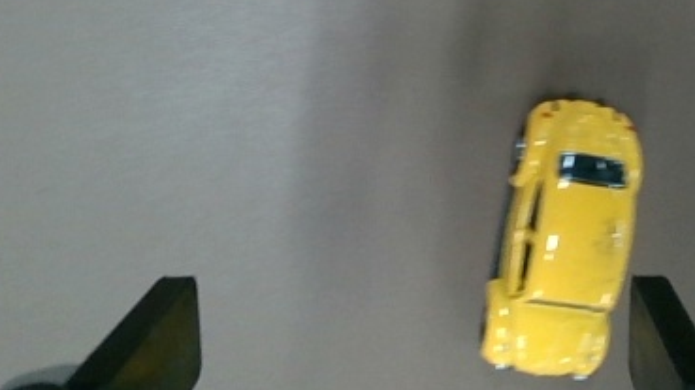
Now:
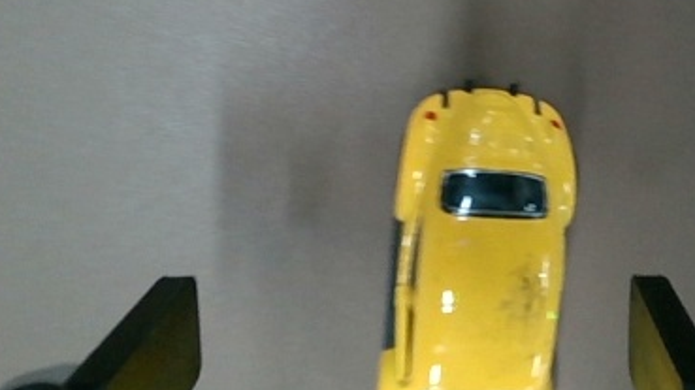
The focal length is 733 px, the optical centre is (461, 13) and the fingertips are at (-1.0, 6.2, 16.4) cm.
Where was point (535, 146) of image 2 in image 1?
[616, 140]
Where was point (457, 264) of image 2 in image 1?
[563, 214]
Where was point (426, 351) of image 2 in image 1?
[537, 272]
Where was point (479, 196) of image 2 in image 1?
[578, 170]
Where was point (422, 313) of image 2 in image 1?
[538, 246]
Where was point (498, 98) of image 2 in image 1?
[590, 107]
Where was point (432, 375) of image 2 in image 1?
[537, 291]
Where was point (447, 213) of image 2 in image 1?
[557, 179]
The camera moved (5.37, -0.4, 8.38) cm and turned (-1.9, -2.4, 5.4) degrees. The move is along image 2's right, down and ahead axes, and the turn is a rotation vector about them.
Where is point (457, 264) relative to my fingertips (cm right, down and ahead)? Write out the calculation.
Match in image 1: (563, 214)
Lens distortion: small
Corrected for the turn = (563, 214) rotated by (1.9, 2.4, -5.4) degrees = (611, 178)
Shift in x = 611 - 457 = 154 px
Pixels from centre = 611 - 461 = 150 px
Depth = (focal length * move right - pixels from centre * move ahead) / shift = (733 * 5.37 - 150 * 8.38) / 154 = (3936.21 - 1257) / 154 = 2679.21 / 154 = 17.4 cm
Right of the camera = (x - centre x) * depth / focal length = (457 - 461) * 17.4 / 733 = -0.1 cm
Down from the camera = (y - centre y) * depth / focal length = (264 - 13) * 17.4 / 733 = 6.0 cm
From the fingertips = (right, down, depth) - fingertips = (-0.1, 6.0, 17.4) - (-1.0, 6.2, 16.4) = (0.9, -0.2, 1.0) cm
Is that point where the fingertips would close? maybe
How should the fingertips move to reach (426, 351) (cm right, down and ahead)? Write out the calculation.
Match in image 1: (537, 272)
Lens distortion: small
Corrected for the turn = (537, 272) rotated by (1.9, 2.4, -5.4) degrees = (590, 237)
Shift in x = 590 - 426 = 164 px
Pixels from centre = 590 - 461 = 129 px
Depth = (focal length * move right - pixels from centre * move ahead) / shift = (733 * 5.37 - 129 * 8.38) / 164 = (3936.21 - 1081.02) / 164 = 2855.19 / 164 = 17.4 cm
Right of the camera = (x - centre x) * depth / focal length = (426 - 461) * 17.4 / 733 = -0.8 cm
Down from the camera = (y - centre y) * depth / focal length = (351 - 13) * 17.4 / 733 = 8.0 cm
From the fingertips = (right, down, depth) - fingertips = (-0.8, 8.0, 17.4) - (-1.0, 6.2, 16.4) = (0.2, 1.8, 1.0) cm
Is that point where the fingertips would close? no
